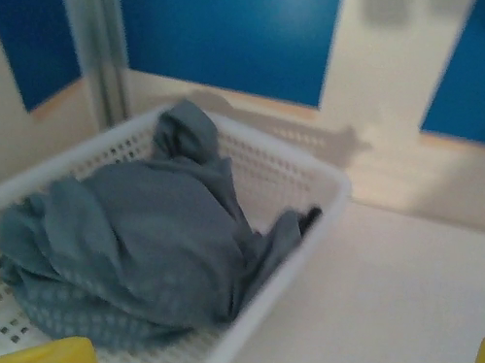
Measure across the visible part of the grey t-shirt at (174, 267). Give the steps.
Actual size: about 18.2 cm
Edges: (111, 163), (211, 327)
Apparent size = sqrt((211 - 111)^2 + (327 - 163)^2) = 192 px
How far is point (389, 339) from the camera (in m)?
0.39
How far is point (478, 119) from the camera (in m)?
0.43
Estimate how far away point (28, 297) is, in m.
0.32
